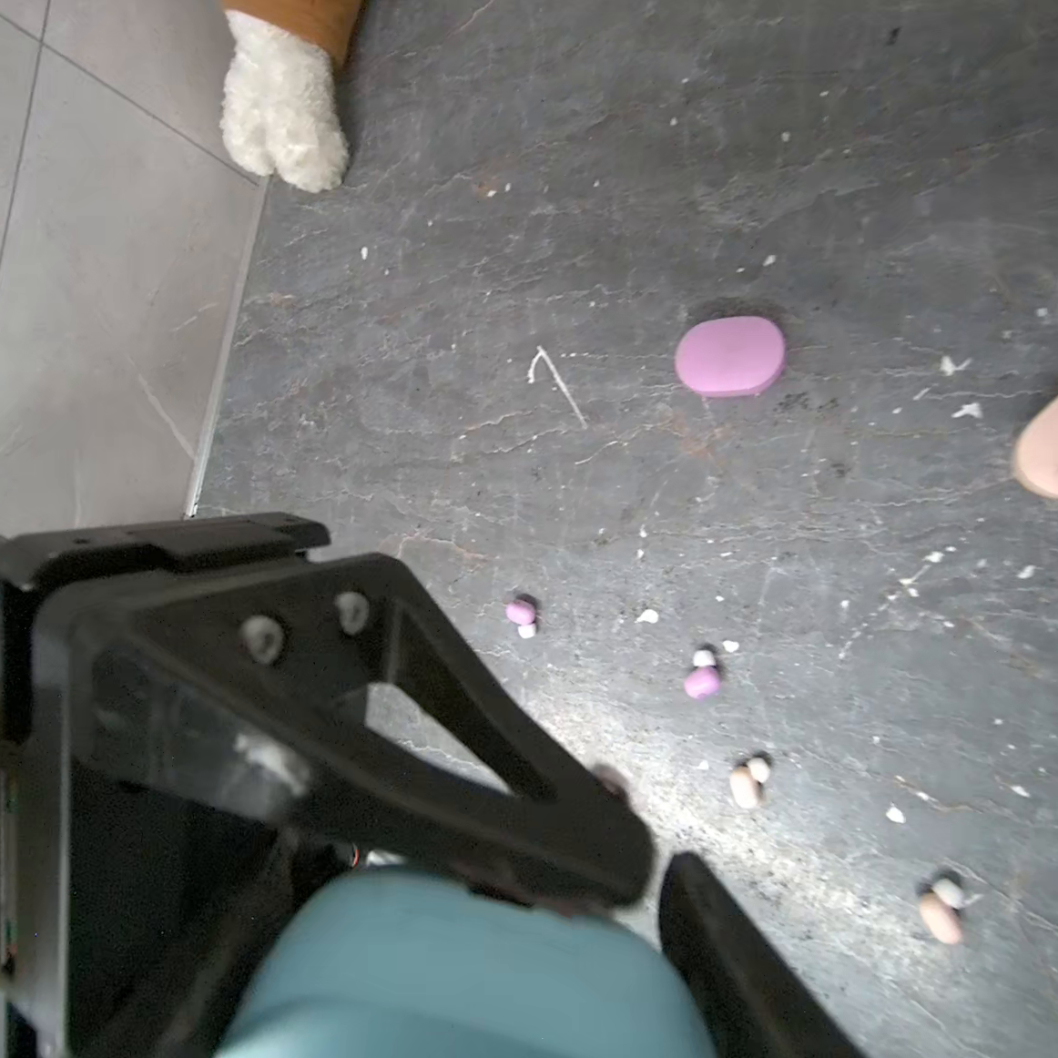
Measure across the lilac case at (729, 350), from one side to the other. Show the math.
True span ≈ 4.3 cm
Edge pixels: (727, 318), (732, 396)
Span in pixels = √((732 − 727)² + (396 − 318)²) = 78 px
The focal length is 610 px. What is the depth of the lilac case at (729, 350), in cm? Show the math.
Distance from the camera = focal length × true span / span in pixels = 610 × 4.3 / 78 = 33.6 cm
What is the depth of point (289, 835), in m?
0.10
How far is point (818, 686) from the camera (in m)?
0.35
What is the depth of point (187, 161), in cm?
61.2
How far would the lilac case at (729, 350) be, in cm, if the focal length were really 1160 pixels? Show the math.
Distance from the camera = focal length × true span / span in pixels = 1160 × 4.3 / 78 = 63.9 cm
